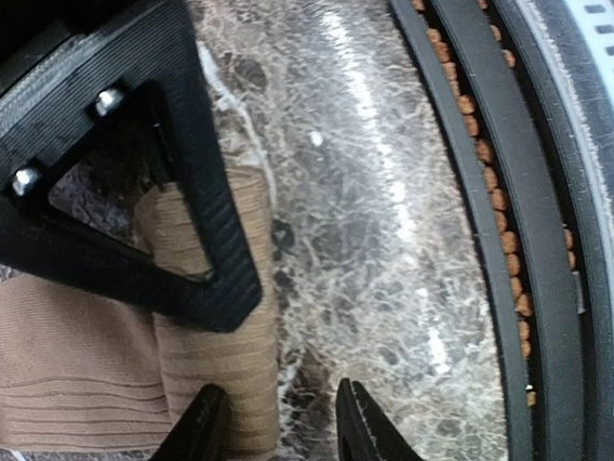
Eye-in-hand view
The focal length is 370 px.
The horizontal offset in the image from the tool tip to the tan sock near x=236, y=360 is 1.2 cm to the left.
